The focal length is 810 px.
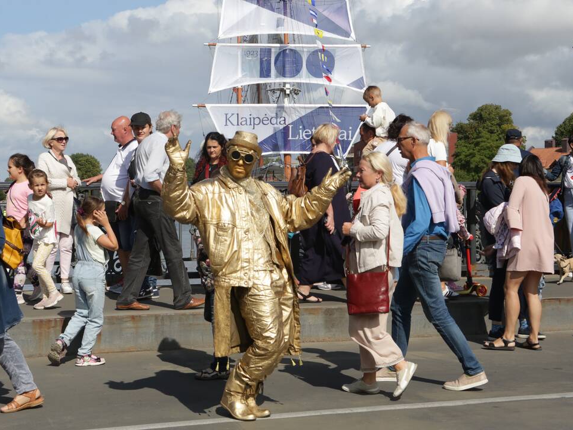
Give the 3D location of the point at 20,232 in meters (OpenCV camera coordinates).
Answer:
(-1.91, 0.12, 5.78)

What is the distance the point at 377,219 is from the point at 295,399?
55.7 inches

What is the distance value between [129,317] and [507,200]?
3.88 m

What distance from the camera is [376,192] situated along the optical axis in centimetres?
584

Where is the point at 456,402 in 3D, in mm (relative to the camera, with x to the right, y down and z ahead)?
(1188, 1304, 5628)

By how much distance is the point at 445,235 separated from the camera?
6.06 meters

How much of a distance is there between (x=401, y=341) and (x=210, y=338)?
2.17 metres

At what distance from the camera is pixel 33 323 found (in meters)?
7.15

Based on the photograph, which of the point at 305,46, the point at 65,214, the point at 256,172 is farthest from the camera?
the point at 305,46

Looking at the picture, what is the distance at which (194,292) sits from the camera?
9.06m

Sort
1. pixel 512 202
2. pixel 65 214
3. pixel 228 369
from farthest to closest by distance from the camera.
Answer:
pixel 65 214, pixel 512 202, pixel 228 369

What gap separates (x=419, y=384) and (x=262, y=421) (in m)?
1.60

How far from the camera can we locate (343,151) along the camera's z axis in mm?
56681

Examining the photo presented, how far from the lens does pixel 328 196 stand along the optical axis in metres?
5.30

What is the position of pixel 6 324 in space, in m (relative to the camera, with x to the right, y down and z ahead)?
(-1.87, 0.73, 5.38)

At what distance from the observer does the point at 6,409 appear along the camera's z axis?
17.6 ft

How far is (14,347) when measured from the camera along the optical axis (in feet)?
17.9

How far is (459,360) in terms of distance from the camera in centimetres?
596

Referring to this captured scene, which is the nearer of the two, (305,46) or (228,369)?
(228,369)

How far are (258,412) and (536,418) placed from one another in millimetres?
1783

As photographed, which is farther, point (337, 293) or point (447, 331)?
point (337, 293)

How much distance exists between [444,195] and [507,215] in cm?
153

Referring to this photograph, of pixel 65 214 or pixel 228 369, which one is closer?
pixel 228 369
